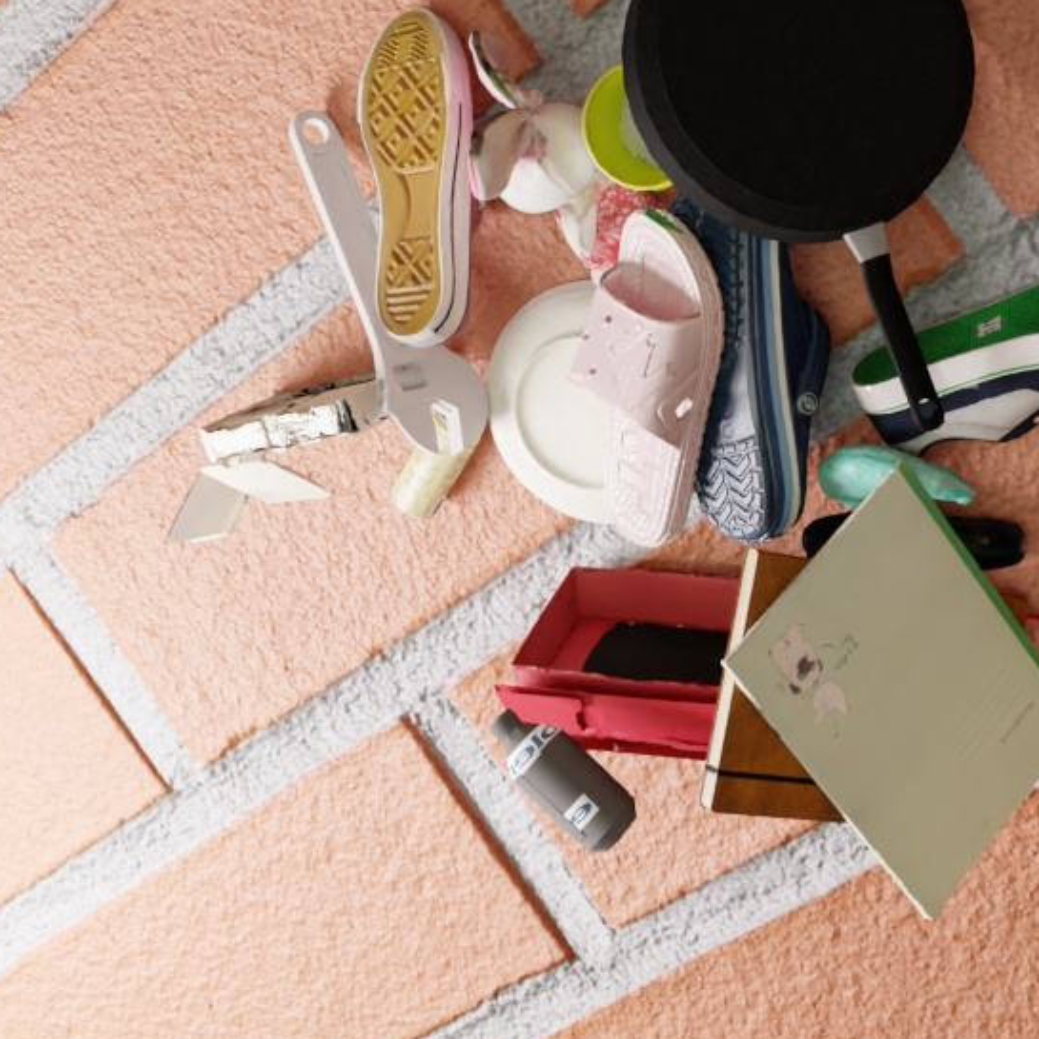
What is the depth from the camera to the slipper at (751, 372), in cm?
117.8
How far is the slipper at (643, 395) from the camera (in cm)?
115.8
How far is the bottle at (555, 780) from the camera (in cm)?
114.0
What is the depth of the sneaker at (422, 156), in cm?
122.5
